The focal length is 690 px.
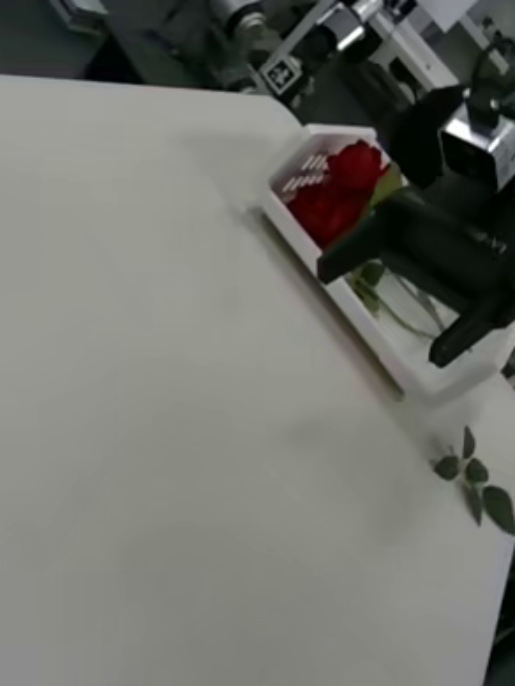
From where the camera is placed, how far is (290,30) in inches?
93.92

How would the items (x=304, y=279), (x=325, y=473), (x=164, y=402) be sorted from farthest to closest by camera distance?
(x=304, y=279) → (x=325, y=473) → (x=164, y=402)

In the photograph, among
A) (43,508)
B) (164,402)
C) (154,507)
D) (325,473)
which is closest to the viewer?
(43,508)

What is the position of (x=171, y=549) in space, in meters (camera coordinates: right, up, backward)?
(-0.058, -0.140, -0.465)

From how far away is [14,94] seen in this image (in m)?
0.657

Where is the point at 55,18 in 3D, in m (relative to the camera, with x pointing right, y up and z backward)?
(-0.762, 1.226, -2.575)

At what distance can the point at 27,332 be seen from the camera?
0.488 m

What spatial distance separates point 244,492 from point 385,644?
170mm

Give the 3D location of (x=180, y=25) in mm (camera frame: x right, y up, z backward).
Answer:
(-378, 1564, -3385)

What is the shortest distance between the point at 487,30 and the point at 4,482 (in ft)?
18.415

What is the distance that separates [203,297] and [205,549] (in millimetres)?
271

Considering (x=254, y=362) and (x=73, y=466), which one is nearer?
(x=73, y=466)

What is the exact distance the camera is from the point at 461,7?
9.374 feet

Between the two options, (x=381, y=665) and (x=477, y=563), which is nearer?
(x=381, y=665)

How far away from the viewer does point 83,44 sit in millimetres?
2610

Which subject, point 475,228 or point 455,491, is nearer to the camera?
point 475,228

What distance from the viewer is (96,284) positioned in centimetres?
57.3

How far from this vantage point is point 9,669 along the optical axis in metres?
0.345

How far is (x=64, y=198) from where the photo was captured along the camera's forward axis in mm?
613

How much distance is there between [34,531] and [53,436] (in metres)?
0.071

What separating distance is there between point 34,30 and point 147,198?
6.786 ft

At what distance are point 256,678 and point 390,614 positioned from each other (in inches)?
7.02

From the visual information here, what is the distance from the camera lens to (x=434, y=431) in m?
0.865
